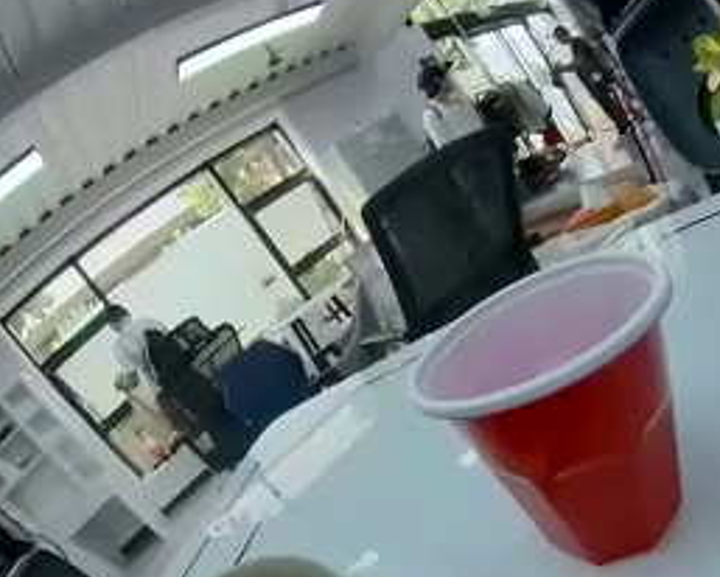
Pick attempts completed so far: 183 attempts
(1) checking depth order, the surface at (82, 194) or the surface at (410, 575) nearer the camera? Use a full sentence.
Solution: Weighing the surface at (82, 194) against the surface at (410, 575) for camera distance, the nearer is the surface at (410, 575).
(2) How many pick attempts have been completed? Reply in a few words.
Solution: 183 attempts
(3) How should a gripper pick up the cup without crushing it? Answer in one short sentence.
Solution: Grip its sides gently, since the walls look thin.
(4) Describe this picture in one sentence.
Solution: A tilted view of a bright room with large windows shows a red cup with a white rim on a white table, with office chairs and a few people in the background.
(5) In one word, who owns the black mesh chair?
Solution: Unknown
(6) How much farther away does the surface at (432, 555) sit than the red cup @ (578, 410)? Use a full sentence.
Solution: The additional distance from the camera to the surface at (432, 555), beyond the red cup @ (578, 410), is 6 cm.
